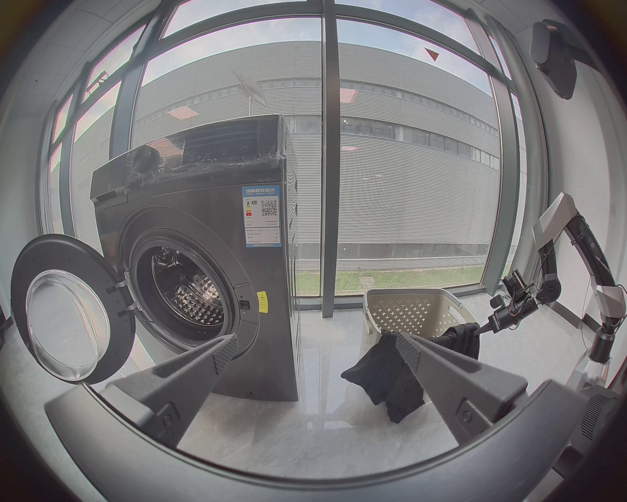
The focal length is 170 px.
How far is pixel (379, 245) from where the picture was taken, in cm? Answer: 102.2 cm
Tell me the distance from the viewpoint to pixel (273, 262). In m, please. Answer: 0.319 m
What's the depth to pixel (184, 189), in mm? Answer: 264 mm
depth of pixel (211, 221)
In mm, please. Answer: 290 mm
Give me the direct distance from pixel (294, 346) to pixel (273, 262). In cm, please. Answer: 25.9 cm
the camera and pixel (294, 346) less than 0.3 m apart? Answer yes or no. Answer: No
